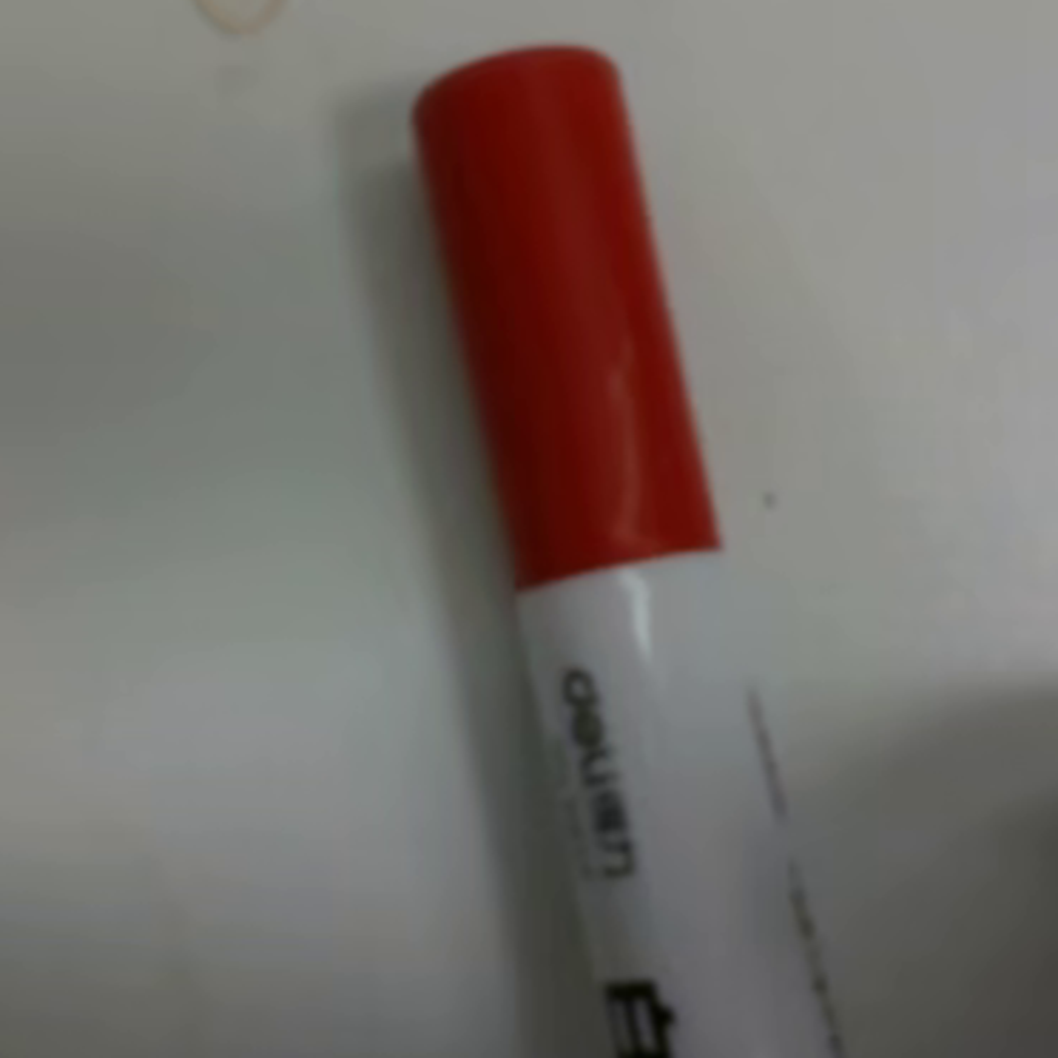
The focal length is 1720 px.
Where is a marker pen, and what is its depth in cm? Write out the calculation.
Pixel: (701, 939)
Edge pixels: (521, 624), (726, 577)
Size in the image = sqrt((726 - 521)^2 + (624 - 577)^2) = 210 px
Real size ≈ 1.5 cm
Distance = focal length * real size / size in the image = 1720 * 1.5 / 210 = 12.3 cm
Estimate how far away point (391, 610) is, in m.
0.128
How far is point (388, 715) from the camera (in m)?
0.127
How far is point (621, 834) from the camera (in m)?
0.116
